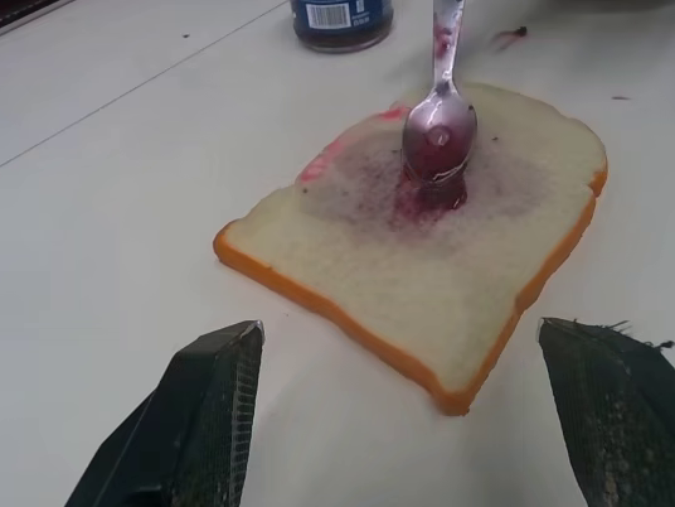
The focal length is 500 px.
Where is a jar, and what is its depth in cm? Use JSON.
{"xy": [338, 19], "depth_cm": 26.2}
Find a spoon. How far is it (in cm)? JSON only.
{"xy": [441, 125], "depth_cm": 16.3}
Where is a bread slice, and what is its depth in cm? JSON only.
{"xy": [430, 286], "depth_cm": 15.8}
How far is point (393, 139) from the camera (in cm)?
20.3
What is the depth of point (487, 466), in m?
0.13
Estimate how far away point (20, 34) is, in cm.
35.0
